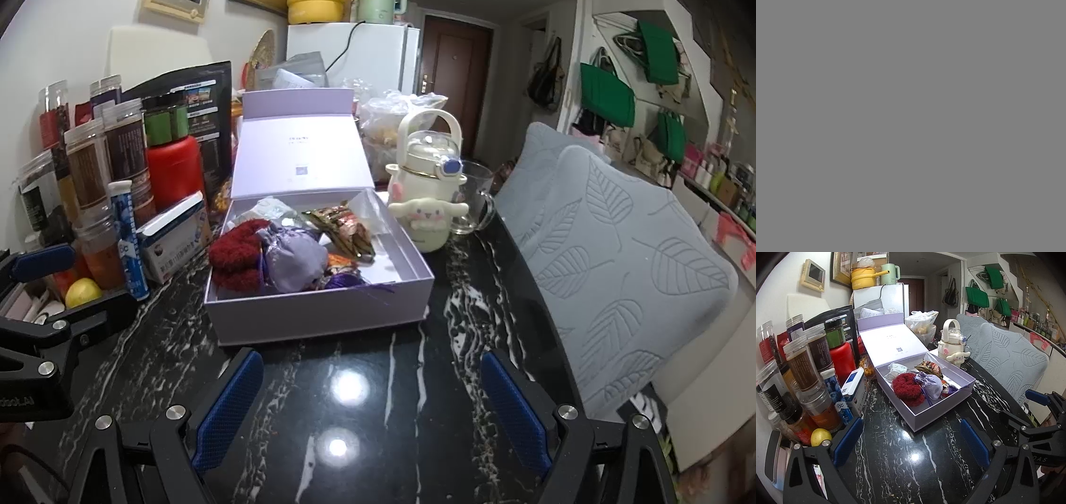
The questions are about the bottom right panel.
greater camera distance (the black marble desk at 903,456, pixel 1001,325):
Pixel 1001,325
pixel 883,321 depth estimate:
476 millimeters
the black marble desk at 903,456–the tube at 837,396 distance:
180 millimeters
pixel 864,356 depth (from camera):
439 millimeters
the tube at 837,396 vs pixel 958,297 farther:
Pixel 958,297
